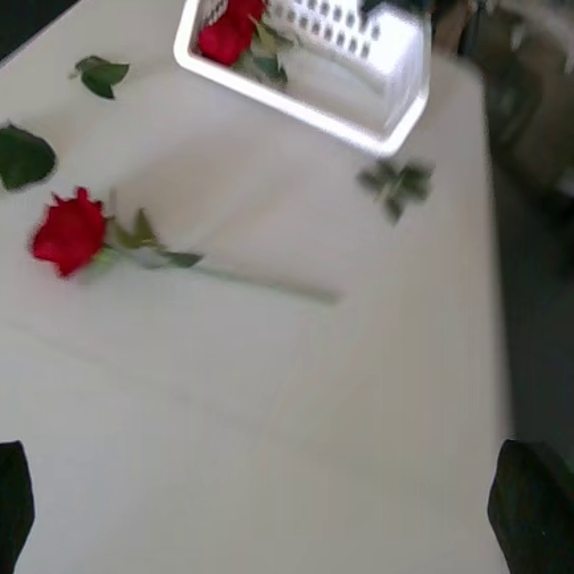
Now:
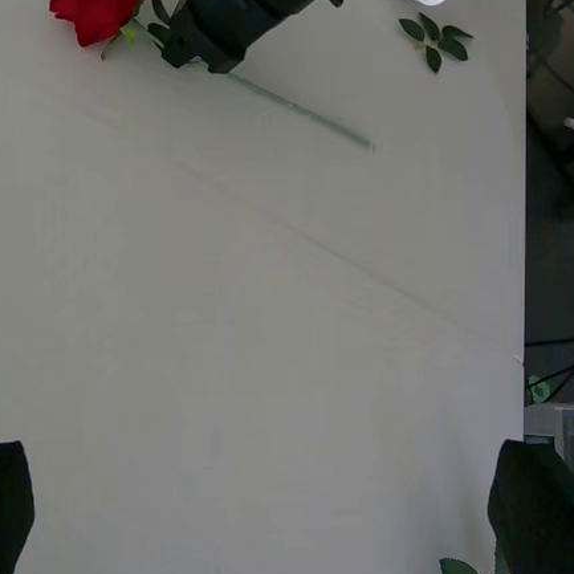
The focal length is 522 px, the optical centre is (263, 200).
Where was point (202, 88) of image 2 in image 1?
[173, 293]
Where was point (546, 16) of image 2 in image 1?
[526, 80]
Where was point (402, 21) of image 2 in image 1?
[361, 173]
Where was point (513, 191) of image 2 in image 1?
[485, 332]
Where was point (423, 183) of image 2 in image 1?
[393, 345]
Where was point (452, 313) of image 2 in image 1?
[432, 486]
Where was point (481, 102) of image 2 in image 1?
[446, 240]
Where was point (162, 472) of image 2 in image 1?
out of view
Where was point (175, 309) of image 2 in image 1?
[157, 542]
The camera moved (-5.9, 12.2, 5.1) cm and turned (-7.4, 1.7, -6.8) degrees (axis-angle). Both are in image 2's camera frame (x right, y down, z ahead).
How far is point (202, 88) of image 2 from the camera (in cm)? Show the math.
Match in image 1: (173, 293)
Lens distortion: small
Corrected for the turn = (173, 293) rotated by (7.4, -1.7, 6.8) degrees = (152, 213)
Parallax in y = 213 - 88 = 125 px
Pixels from centre = 213 - 200 = 13 px
Depth = (focal length · move down - pixels from centre · move ahead) / parallax = (522 · 12.2 - 13 · 5.1) / 125 = (6368.4 - 66.3) / 125 = 6302.1 / 125 = 50.4 cm
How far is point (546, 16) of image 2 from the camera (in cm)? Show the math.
Match in image 1: (526, 80)
Lens distortion: small
Corrected for the turn = (526, 80) rotated by (7.4, -1.7, 6.8) degrees = (532, 41)
Parallax in y = 41 - 16 = 25 px
Pixels from centre = 41 - 200 = -159 px
Depth = (focal length · move down - pixels from centre · move ahead) / parallax = (522 · 12.2 - (-159) · 5.1) / 25 = (6368.4 - (-810.9)) / 25 = 7179.3 / 25 = 287.2 cm
